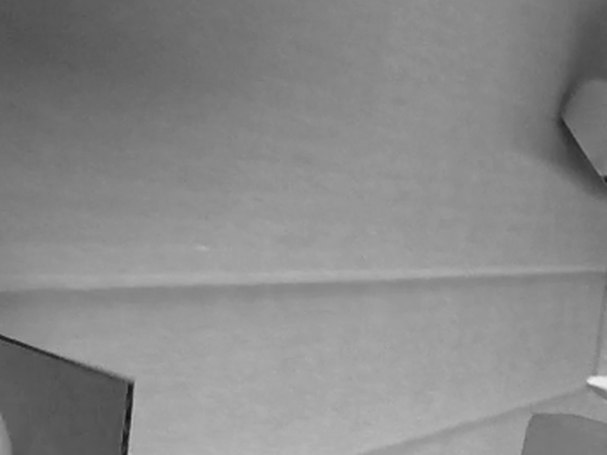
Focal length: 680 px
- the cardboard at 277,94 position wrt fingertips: Right 0.3 centimetres, up 2.4 centimetres, forward 8.2 centimetres.
